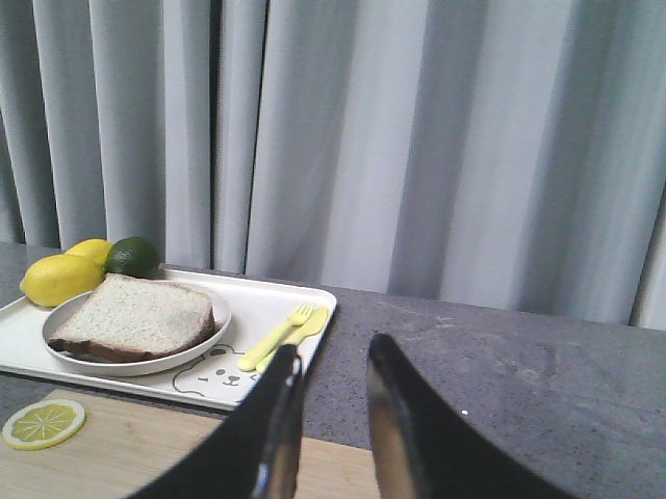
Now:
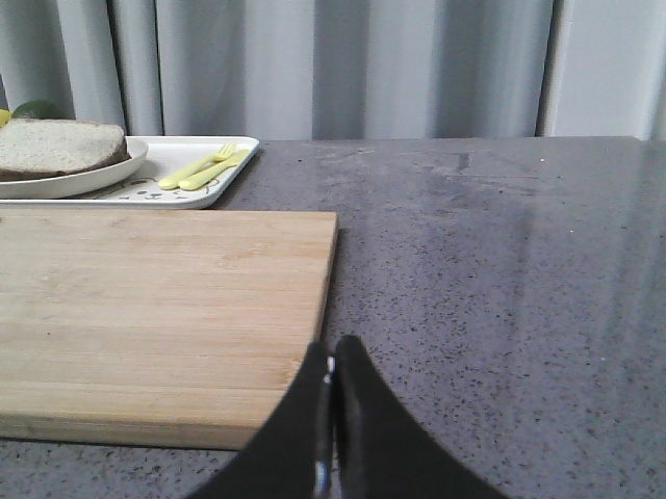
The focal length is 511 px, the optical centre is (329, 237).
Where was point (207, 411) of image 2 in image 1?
out of view
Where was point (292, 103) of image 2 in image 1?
[373, 254]
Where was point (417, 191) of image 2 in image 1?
[501, 413]
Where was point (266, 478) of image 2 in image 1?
on the gripper
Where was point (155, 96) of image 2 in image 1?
[242, 234]
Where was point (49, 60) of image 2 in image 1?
[149, 187]
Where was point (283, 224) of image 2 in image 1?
[361, 476]
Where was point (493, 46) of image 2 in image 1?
[589, 227]
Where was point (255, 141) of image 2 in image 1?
[333, 299]
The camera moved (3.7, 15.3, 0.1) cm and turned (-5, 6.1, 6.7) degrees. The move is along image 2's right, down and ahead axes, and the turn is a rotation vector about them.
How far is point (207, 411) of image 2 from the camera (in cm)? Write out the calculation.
Same point in image 1: out of view, so can't triangulate
Estimated depth ~ 21.5 cm
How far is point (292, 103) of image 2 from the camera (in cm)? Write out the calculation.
Same point in image 1: (373, 254)
Lens distortion: small
Corrected for the turn = (373, 254) rotated by (5, -6.1, -6.7) degrees = (318, 207)
Shift in y = 207 - 103 = 104 px
Pixels from centre = 207 - 237 = -30 px
Depth = (focal length * move down - pixels from centre * move ahead) / shift = (511 * 15.3 - (-30) * 0.1) / 104 = (7818.3 - (-3)) / 104 = 7821.3 / 104 = 75.2 cm
